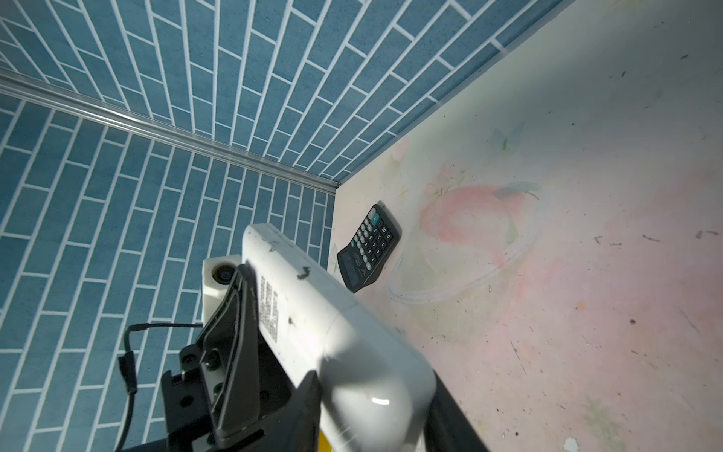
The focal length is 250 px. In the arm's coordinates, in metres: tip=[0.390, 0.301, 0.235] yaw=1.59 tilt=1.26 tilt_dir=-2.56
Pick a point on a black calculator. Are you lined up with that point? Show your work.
Black calculator: at (362, 256)
Going straight down, the gripper lands at: (608, 377)
Offset right in the image ≈ -0.313 m
Offset up in the image ≈ 0.201 m
Image right, in the arm's axes = (cos(yaw), sin(yaw)) = (cos(1.59), sin(1.59)) = (-0.019, 1.000)
Image up, in the arm's axes = (-sin(yaw), cos(yaw)) = (-1.000, -0.019)
Move = offset right · image right + offset up · image up = -0.313 · (-0.019, 1.000) + 0.201 · (-1.000, -0.019) = (-0.195, -0.317) m
Target = tip + move = (0.390, 0.301) + (-0.195, -0.317) = (0.195, -0.016) m
Length of the move = √((-0.195)² + (-0.317)²) = 0.372 m
Lined up (within 0.02 m)? 0.372 ≥ 0.02, so no
